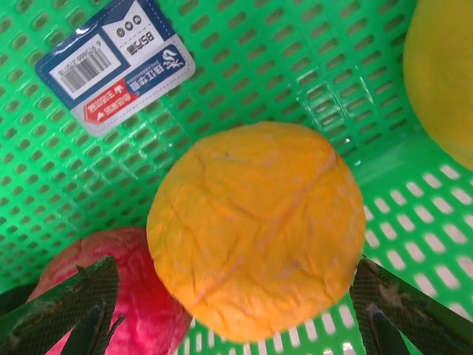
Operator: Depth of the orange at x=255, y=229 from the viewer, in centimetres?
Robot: 7.9
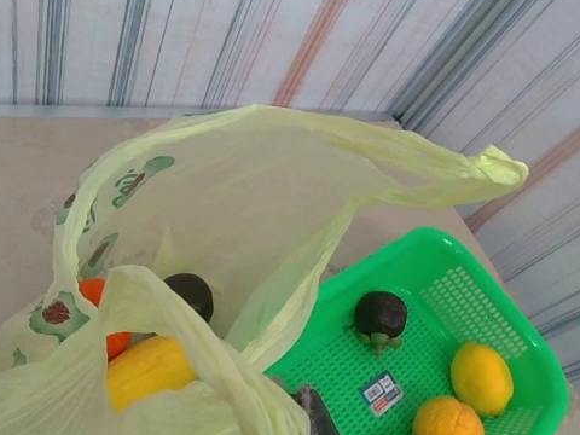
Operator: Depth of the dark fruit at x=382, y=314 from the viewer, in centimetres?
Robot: 54.8
